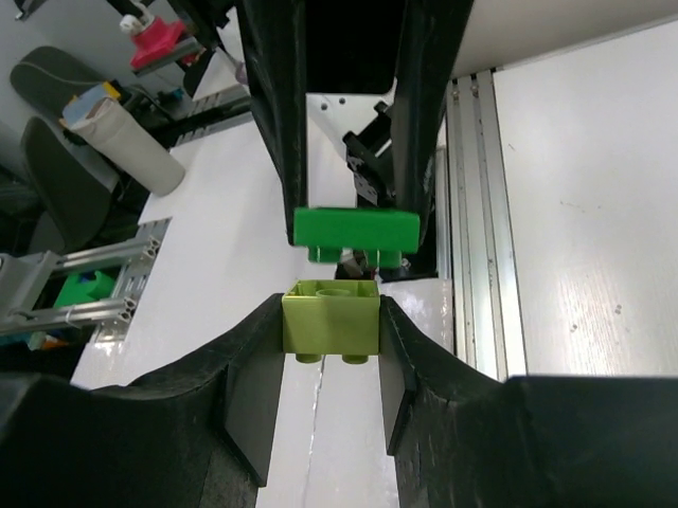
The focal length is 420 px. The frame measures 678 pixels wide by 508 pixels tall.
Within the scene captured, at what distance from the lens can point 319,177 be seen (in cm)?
64.3

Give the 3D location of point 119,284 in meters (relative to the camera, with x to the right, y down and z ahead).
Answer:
(-0.400, 0.058, 0.721)

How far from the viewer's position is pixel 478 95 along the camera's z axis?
619mm

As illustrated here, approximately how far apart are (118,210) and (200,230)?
5.465 ft

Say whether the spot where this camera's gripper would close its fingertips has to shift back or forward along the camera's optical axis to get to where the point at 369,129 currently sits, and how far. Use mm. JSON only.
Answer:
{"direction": "forward", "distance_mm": 265}

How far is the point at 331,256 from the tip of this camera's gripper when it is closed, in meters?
0.041

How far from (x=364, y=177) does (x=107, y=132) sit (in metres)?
0.512

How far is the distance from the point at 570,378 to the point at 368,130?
0.401 metres

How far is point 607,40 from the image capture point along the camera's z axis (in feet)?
1.822

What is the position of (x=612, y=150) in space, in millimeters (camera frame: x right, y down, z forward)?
(298, -113, 463)

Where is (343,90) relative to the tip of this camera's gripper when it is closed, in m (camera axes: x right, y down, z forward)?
(0.004, -0.087, 0.026)

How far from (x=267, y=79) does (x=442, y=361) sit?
0.306ft

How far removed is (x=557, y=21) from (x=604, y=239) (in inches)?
14.63

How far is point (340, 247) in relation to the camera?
0.107 meters

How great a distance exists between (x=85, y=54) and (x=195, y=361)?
2.874 meters

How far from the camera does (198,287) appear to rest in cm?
63.3

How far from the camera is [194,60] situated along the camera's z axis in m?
1.202

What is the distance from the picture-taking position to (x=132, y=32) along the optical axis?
1.199 meters

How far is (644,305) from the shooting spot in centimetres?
36.9

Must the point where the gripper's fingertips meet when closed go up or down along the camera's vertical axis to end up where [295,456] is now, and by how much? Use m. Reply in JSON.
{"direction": "down", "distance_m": 0.195}

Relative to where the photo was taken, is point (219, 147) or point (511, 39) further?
point (219, 147)

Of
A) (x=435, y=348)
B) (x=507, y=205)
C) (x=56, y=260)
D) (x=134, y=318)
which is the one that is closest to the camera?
(x=435, y=348)

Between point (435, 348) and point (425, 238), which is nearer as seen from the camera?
point (435, 348)

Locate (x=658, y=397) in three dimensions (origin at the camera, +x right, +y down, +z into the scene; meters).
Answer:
(0.025, 0.012, 0.033)

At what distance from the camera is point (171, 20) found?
4.168ft

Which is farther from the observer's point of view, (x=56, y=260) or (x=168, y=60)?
(x=168, y=60)

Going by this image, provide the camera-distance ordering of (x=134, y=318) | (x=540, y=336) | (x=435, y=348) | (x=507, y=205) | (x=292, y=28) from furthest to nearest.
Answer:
(x=134, y=318), (x=507, y=205), (x=540, y=336), (x=292, y=28), (x=435, y=348)
